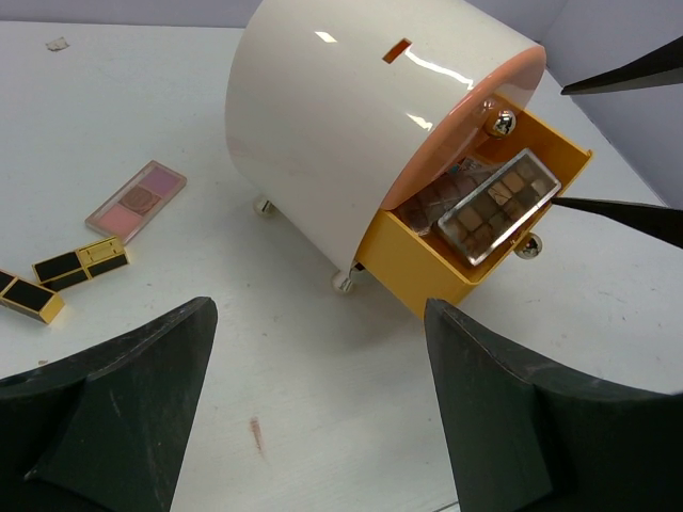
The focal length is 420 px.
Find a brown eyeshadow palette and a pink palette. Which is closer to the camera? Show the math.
Brown eyeshadow palette: pixel (501, 206), depth ~ 34.4 cm
Pink palette: pixel (134, 198), depth ~ 44.4 cm
Depths: 34.4 < 44.4
Closer to the camera: brown eyeshadow palette
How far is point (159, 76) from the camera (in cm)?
55.8
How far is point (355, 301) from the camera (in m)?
0.44
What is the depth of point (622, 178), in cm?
67.0
